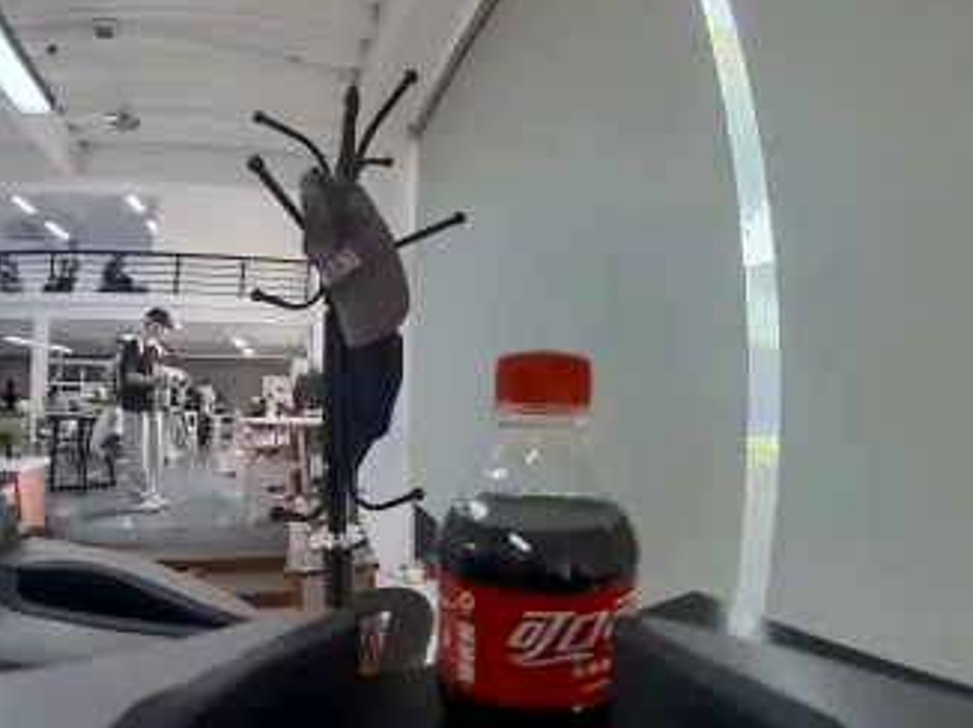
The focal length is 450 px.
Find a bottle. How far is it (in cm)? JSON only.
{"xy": [538, 553], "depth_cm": 11.2}
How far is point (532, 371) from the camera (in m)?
0.132
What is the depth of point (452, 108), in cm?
168.0
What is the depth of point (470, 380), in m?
1.418
